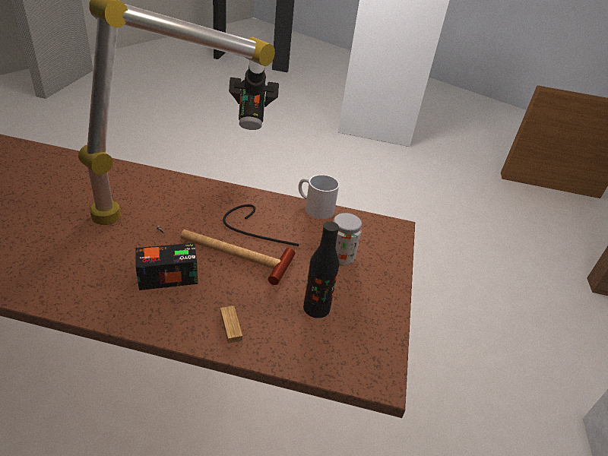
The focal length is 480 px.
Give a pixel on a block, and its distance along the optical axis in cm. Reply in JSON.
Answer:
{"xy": [231, 324], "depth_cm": 98.7}

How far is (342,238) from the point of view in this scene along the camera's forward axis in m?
1.13

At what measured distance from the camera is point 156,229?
122.3 cm

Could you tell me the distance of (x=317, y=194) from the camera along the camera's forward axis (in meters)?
1.28

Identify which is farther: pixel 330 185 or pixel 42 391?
pixel 42 391

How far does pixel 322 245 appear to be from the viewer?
944 mm

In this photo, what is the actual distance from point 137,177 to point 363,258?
27.35 inches

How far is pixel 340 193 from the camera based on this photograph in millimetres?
2754

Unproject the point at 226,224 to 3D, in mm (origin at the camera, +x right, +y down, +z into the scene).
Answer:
(-201, -9, 1257)

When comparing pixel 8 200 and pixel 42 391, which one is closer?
pixel 8 200

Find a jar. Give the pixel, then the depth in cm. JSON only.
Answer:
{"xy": [251, 110], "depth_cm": 141.0}

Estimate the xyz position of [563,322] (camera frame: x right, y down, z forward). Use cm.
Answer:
(114.8, 41.9, 213.0)

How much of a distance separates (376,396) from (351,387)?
1.95 inches

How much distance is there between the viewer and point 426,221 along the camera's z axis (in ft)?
8.61

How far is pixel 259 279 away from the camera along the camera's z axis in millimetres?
1121

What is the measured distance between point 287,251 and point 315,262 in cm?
21.3

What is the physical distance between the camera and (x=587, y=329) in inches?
83.17

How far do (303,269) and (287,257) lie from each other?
0.05m

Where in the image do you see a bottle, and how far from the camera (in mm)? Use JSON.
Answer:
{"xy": [322, 273], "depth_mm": 965}

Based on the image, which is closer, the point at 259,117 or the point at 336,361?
the point at 336,361
